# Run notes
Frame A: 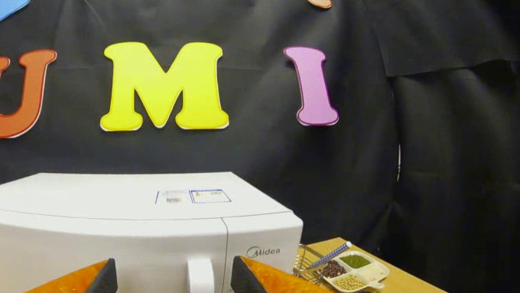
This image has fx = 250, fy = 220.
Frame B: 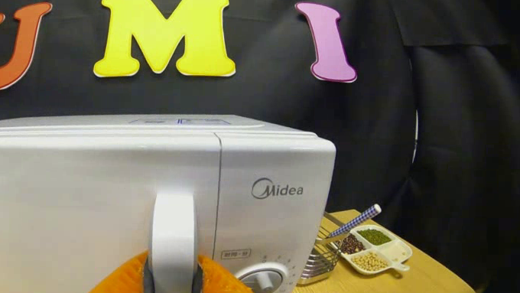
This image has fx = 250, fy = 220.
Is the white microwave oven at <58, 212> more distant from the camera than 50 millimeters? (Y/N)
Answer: Y
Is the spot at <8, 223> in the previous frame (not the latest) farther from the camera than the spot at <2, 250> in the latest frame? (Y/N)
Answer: Y
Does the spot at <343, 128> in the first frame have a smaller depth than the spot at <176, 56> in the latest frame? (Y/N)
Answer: N
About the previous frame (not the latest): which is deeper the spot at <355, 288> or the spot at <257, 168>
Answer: The spot at <257, 168>
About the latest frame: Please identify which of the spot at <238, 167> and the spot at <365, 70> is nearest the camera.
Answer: The spot at <238, 167>
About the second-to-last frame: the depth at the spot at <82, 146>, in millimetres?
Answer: 474 millimeters
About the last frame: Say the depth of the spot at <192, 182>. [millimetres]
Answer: 116 millimeters
